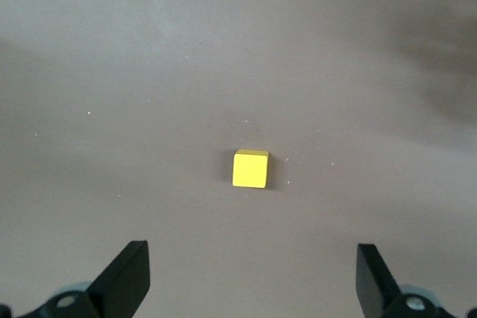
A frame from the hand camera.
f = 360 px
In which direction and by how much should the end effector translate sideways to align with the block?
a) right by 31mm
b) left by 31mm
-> b
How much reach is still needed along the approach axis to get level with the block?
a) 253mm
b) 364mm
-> b
